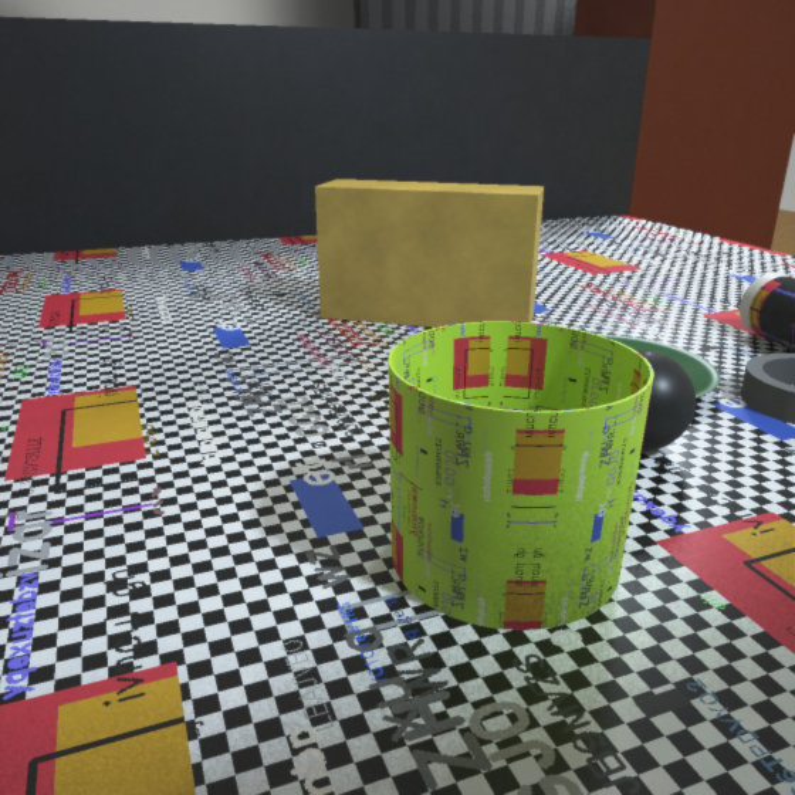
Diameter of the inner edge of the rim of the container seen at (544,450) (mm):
118
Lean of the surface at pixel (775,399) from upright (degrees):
0
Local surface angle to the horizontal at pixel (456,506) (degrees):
89
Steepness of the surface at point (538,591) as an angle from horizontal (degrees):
89
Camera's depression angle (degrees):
23
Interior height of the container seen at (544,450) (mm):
104
